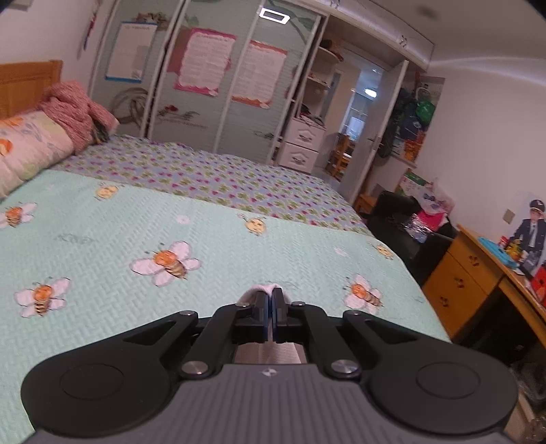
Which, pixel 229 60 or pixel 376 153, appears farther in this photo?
pixel 376 153

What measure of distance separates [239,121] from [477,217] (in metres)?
2.25

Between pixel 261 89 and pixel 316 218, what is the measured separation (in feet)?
5.35

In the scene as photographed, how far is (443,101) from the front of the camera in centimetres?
187.9

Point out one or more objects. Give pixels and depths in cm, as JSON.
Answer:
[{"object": "bee-print bedspread", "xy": [102, 246], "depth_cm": 56.2}]

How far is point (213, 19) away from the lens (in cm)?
168.1

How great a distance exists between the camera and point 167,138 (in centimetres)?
221.0

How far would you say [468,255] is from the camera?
3.652 feet

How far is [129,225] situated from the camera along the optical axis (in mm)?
679

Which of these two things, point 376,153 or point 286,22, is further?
point 376,153

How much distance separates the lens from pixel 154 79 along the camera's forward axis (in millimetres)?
1898

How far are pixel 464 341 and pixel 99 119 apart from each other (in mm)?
2541

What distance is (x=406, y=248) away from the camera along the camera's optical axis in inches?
59.21

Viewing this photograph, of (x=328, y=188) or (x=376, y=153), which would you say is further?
(x=376, y=153)

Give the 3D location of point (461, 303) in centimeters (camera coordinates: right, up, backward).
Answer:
(107.7, -39.8, -108.4)

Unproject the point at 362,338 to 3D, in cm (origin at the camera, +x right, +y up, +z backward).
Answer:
(3.2, -3.6, -7.7)

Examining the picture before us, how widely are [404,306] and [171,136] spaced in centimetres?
234.6

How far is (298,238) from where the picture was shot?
927mm
